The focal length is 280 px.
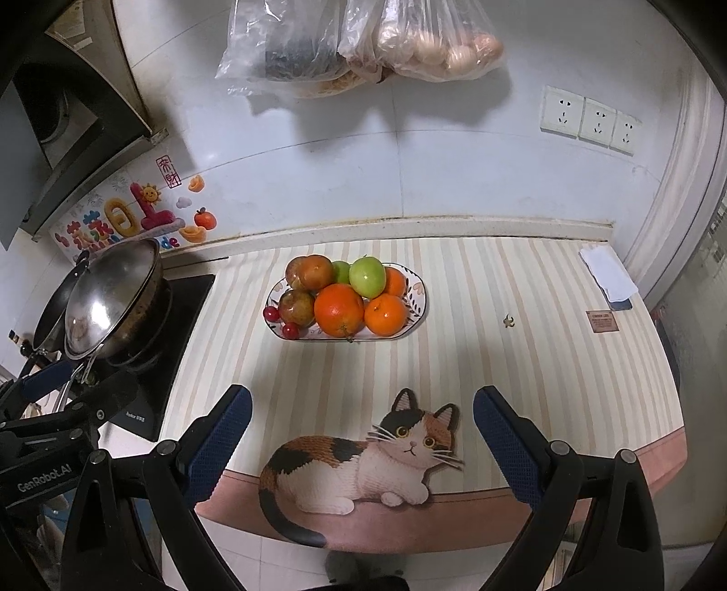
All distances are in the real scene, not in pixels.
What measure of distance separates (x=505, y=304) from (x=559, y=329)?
0.363 feet

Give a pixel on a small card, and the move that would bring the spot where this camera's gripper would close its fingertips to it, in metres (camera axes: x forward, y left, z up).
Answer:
[601,320], offset (0.258, -0.453, 0.014)

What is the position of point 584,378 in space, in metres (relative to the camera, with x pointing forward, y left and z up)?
(0.337, -0.360, -0.112)

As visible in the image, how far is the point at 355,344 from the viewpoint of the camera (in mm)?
446

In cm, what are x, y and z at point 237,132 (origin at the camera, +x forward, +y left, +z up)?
(39.8, 22.3, 31.7)

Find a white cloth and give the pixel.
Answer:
(607, 273)

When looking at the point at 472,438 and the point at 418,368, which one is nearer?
the point at 472,438

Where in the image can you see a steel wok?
[109,300]

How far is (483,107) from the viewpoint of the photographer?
34.4cm

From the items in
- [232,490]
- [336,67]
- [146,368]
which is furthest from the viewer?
[146,368]

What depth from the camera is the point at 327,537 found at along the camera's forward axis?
27.2cm

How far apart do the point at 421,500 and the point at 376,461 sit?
0.08m

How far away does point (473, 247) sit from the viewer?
538 millimetres

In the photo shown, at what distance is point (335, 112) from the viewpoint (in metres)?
0.38

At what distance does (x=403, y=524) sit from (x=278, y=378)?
288 mm

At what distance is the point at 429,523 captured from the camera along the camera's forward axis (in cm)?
26.8

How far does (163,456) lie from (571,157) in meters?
0.66

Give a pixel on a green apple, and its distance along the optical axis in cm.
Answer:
[367,276], 39.7 cm

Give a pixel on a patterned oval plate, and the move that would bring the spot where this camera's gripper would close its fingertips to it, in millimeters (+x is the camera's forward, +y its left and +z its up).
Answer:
(417,290), offset (334, -93, 67)

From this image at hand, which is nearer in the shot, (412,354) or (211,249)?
(412,354)

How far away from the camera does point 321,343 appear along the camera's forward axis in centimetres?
45.5

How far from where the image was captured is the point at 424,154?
1.425ft
